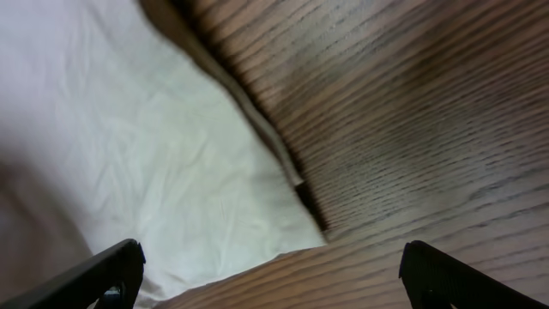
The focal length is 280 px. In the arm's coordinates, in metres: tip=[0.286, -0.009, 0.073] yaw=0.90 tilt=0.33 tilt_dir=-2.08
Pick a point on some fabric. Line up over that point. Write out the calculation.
Fabric: at (135, 158)
Going straight down, the gripper lands at: (317, 151)
Error right in the picture ≈ -0.145 m
Error up in the picture ≈ -0.032 m
Picture right, in the arm's axes = (cos(yaw), sin(yaw)) = (cos(0.90), sin(0.90)) = (0.622, 0.783)
Picture up, in the arm's axes = (-sin(yaw), cos(yaw)) = (-0.783, 0.622)
Move = error right × picture right + error up × picture up = -0.145 × (0.622, 0.783) + (-0.032) × (-0.783, 0.622) = (-0.065, -0.133) m
Goal = tip + move = (0.286, -0.009) + (-0.065, -0.133) = (0.221, -0.142) m
Length of the move = √((-0.065)² + (-0.133)²) = 0.148 m
Lined up already (within 0.02 m)? 0.148 ≥ 0.02, so no
